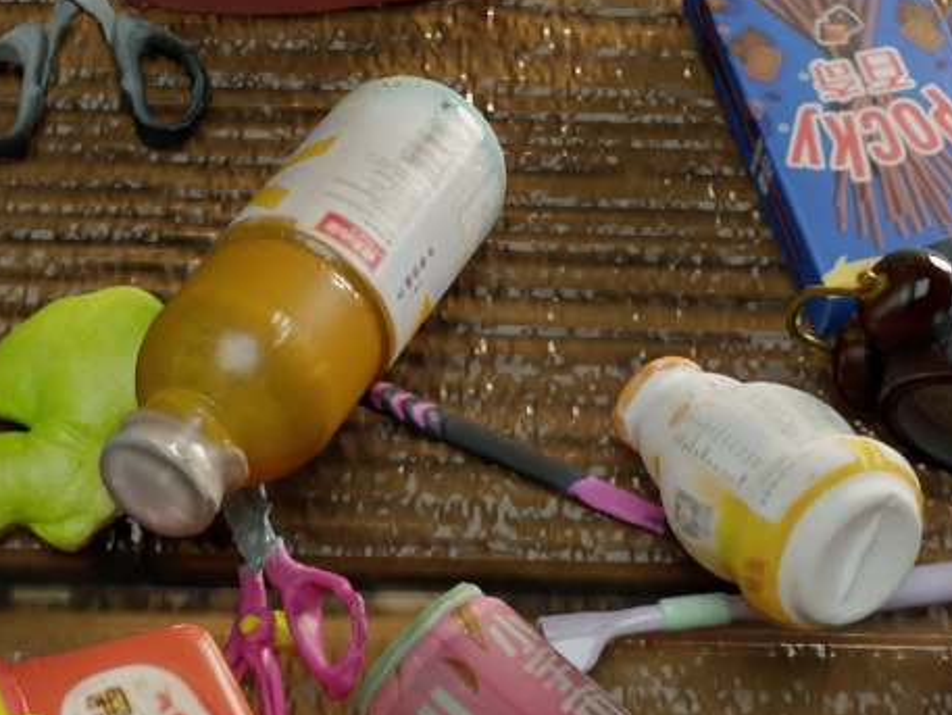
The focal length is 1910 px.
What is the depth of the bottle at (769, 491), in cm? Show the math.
Opposite edges: (622, 391), (901, 583)
Physical span ≈ 10.5 cm
Span in the image = sqrt((901 - 622)^2 + (583 - 391)^2) = 339 px
Depth = focal length * physical span / span in the image = 1910 * 10.5 / 339 = 59.2 cm
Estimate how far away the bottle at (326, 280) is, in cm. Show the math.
Opposite edges: (465, 97), (132, 520)
Physical span ≈ 17.0 cm
Span in the image = sqrt((465 - 132)^2 + (520 - 97)^2) = 538 px
Depth = focal length * physical span / span in the image = 1910 * 17.0 / 538 = 60.4 cm
